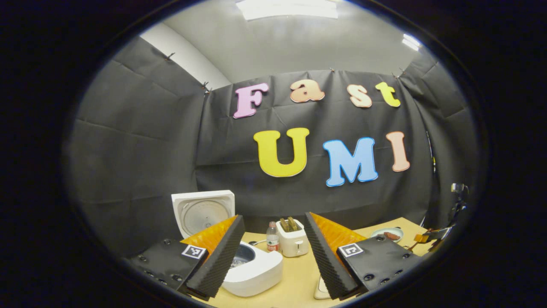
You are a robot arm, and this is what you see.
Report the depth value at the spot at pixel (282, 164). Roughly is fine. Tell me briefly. Roughly 824 mm from the viewpoint.
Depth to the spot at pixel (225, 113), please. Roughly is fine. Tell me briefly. Looks like 1030 mm.
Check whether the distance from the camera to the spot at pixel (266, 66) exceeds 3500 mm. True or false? false
